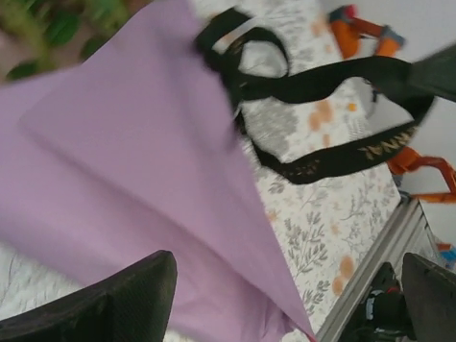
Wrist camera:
### Would you say the lilac paper near (122, 167) is less than 30 centimeters from the gripper's fingertips?
Yep.

